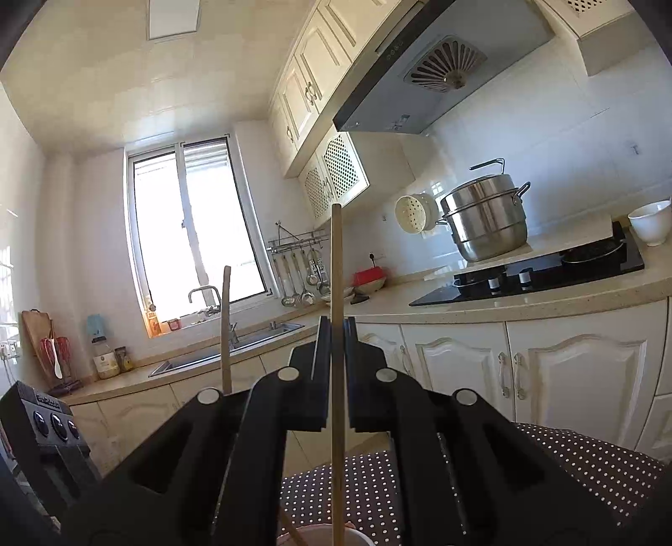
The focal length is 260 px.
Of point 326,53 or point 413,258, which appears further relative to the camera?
point 413,258

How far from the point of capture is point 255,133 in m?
1.810

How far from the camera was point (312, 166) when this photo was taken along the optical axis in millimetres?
1652

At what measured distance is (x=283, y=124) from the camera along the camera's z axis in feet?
5.244

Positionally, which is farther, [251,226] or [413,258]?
[251,226]

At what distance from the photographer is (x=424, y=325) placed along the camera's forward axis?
74.3 centimetres

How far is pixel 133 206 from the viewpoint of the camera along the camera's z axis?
1.403 m

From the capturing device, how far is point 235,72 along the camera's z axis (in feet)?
4.063

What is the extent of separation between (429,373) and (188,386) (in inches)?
36.78

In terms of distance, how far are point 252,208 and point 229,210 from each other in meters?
0.186

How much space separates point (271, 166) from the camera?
1818 millimetres

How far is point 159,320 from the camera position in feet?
4.437

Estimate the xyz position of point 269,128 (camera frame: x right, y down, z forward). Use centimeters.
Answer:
(-55.1, -105.1, 184.9)

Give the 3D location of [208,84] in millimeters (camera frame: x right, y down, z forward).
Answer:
(-831, -1127, 1236)

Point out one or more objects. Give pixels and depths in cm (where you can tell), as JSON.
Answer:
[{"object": "steel pot", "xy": [487, 218], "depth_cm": 69.5}, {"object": "sink", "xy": [252, 339]}, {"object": "white bowl", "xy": [651, 220]}, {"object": "black hob", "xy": [546, 273], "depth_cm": 53.3}]

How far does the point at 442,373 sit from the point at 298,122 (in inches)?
58.11

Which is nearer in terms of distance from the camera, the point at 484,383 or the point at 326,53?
the point at 484,383

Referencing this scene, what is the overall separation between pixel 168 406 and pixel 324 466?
89.3cm
